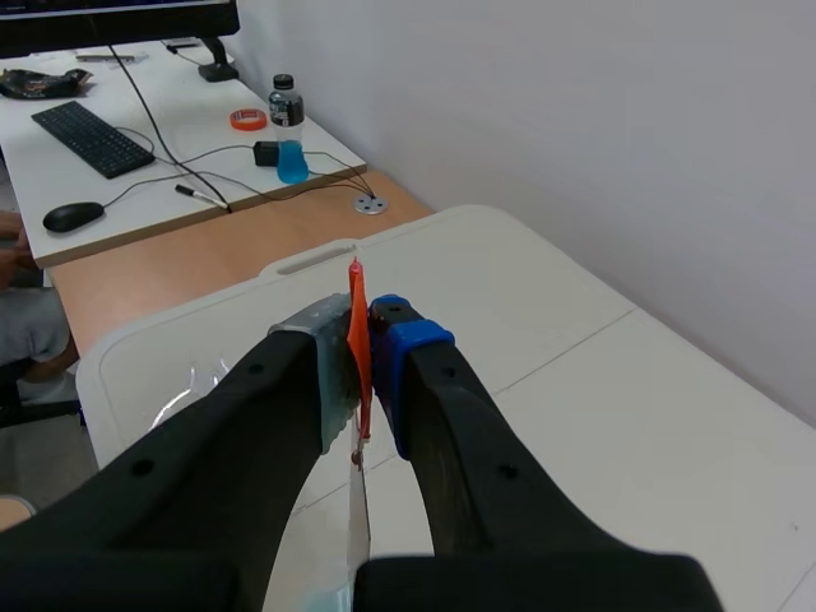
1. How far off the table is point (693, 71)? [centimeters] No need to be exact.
about 21 centimetres
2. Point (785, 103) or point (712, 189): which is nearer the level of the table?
point (712, 189)
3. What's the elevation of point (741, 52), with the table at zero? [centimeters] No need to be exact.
about 24 centimetres
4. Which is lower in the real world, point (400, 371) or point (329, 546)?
point (329, 546)
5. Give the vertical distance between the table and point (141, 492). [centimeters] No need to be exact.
about 33 centimetres
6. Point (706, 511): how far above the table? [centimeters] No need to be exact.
about 0 centimetres
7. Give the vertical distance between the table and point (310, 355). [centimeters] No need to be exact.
about 31 centimetres
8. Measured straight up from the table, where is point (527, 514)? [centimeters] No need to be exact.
about 33 centimetres
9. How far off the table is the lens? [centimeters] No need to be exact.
about 39 centimetres
